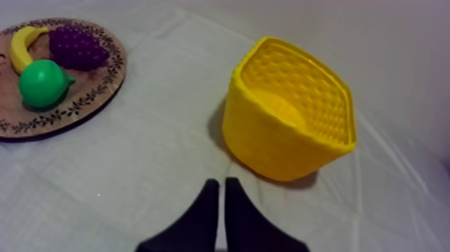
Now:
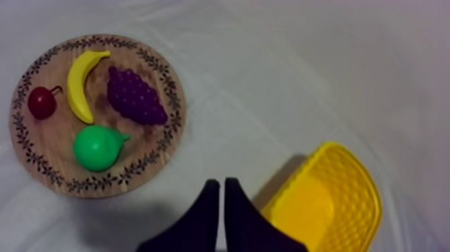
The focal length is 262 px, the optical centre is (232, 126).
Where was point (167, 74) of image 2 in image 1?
[103, 33]
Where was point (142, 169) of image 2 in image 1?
[91, 100]
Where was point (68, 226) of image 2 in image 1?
[16, 172]
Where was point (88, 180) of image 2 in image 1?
[35, 120]
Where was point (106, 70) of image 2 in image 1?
[46, 41]
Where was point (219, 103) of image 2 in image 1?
[156, 48]
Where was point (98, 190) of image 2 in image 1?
[47, 125]
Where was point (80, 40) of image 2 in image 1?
[19, 26]
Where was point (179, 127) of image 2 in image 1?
[122, 65]
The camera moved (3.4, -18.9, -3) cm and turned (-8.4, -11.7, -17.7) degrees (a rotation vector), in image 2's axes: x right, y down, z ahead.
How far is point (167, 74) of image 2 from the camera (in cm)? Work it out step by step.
Match in image 1: (103, 33)
Lens distortion: too large to triangulate
Depth ≈ 44.3 cm
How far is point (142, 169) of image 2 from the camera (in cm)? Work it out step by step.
Match in image 1: (91, 100)
Lens distortion: too large to triangulate
Depth ≈ 35.7 cm
